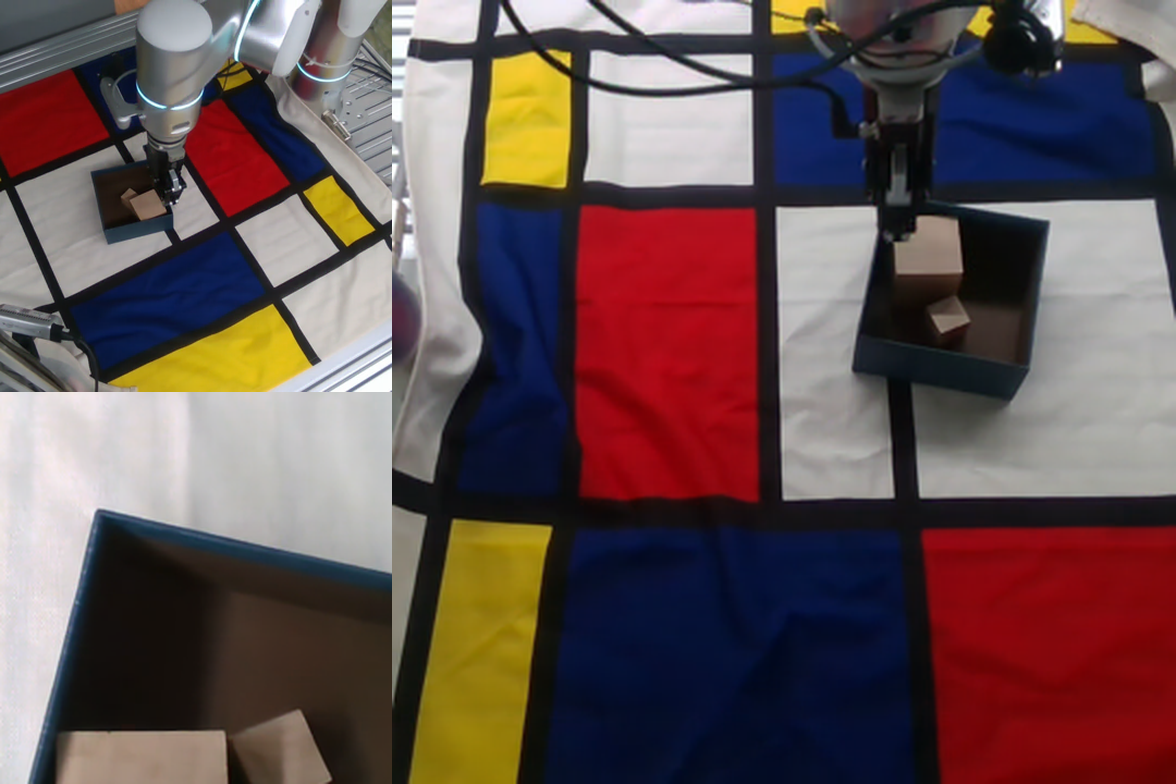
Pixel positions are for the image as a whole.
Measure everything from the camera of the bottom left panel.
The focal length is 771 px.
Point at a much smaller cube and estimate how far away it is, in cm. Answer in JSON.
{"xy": [283, 759], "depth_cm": 29.8}
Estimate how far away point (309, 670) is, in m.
0.333
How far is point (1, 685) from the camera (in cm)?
33.3
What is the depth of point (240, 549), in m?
0.276
